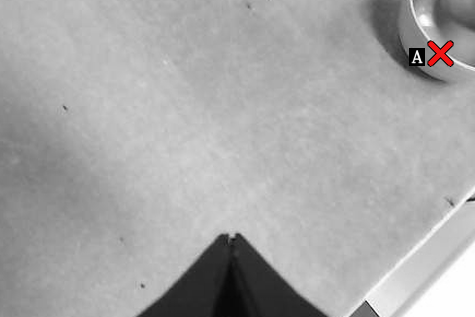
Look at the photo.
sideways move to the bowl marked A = 18.1 centimetres to the right.
